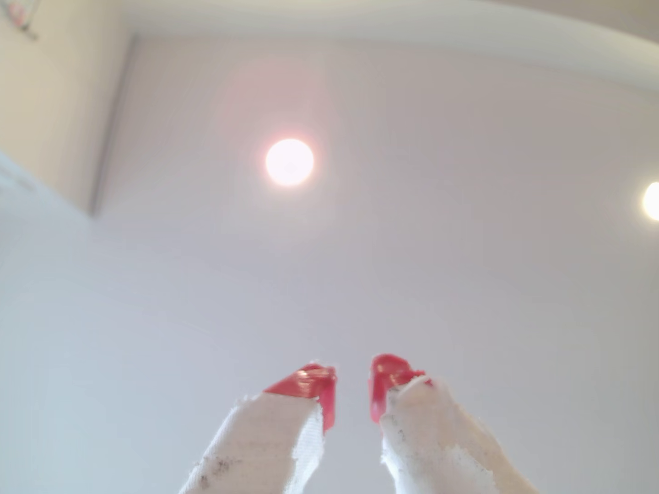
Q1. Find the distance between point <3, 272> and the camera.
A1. 115.8 cm

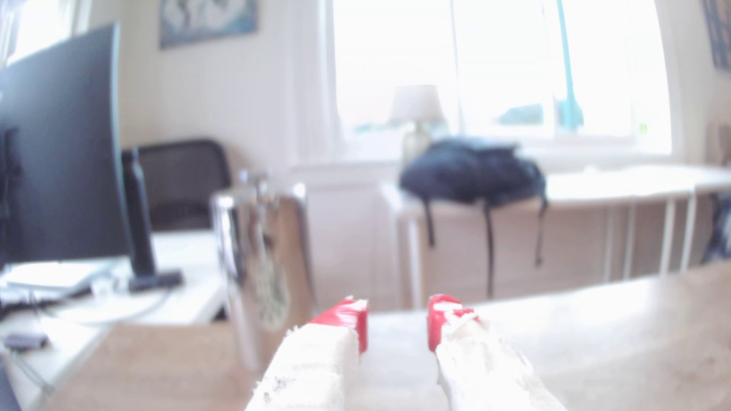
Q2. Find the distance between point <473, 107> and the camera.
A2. 182.1 cm

